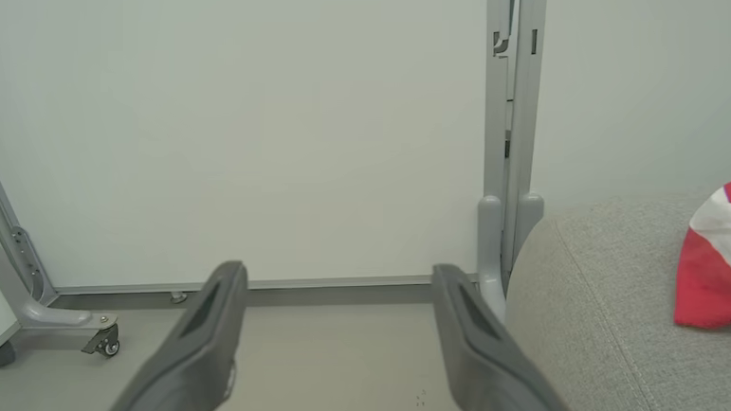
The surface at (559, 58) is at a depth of 74 cm.
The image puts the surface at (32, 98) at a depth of 81 cm.
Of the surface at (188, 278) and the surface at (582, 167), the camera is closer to the surface at (582, 167).
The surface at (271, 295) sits 102 cm from the camera.
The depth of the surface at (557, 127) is 78 cm.
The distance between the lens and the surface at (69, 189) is 88 cm.
